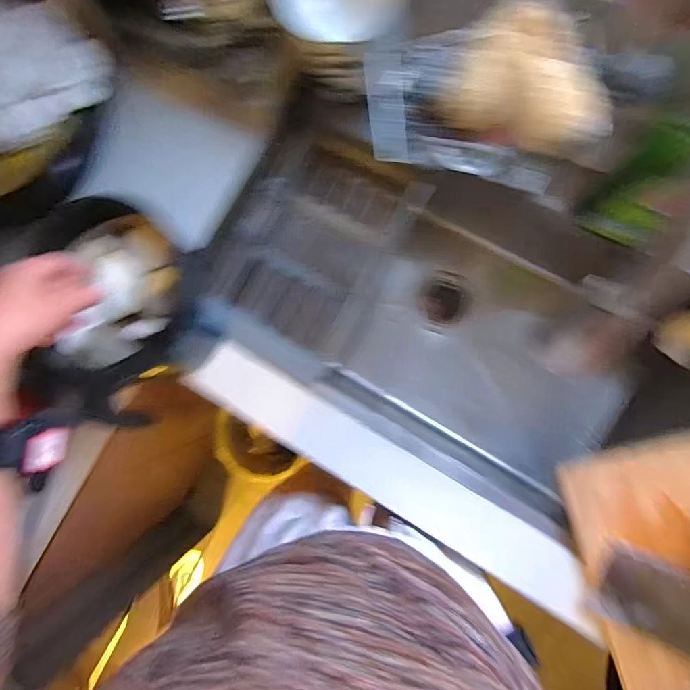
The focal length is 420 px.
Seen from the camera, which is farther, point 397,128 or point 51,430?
point 397,128

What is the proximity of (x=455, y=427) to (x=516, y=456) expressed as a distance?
0.11 m

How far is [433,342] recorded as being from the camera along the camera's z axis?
74.4 cm

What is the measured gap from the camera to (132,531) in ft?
3.29

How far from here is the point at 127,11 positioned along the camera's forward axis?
598 millimetres

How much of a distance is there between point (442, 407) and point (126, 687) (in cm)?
61.5

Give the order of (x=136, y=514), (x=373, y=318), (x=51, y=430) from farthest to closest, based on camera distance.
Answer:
(x=136, y=514), (x=373, y=318), (x=51, y=430)

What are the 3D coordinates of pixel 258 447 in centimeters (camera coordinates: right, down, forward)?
(-24.9, 28.3, 117.7)

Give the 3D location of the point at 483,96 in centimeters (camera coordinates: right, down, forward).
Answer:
(11.0, -20.1, 33.1)

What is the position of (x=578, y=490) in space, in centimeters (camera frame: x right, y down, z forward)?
(28.4, 17.5, 53.5)

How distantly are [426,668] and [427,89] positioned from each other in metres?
0.44

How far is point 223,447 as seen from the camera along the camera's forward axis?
3.730 ft

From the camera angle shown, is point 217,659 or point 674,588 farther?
point 674,588

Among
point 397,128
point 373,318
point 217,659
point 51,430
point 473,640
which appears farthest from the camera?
point 373,318

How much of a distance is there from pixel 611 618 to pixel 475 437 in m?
0.29

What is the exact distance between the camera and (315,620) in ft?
0.90

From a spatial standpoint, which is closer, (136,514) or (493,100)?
(493,100)

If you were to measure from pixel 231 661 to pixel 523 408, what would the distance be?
24.46 inches

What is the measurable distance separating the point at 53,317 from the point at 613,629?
0.70 metres

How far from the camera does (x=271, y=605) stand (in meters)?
0.28

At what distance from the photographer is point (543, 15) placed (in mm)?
326

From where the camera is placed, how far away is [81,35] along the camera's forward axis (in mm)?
561

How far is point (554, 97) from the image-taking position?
0.31m
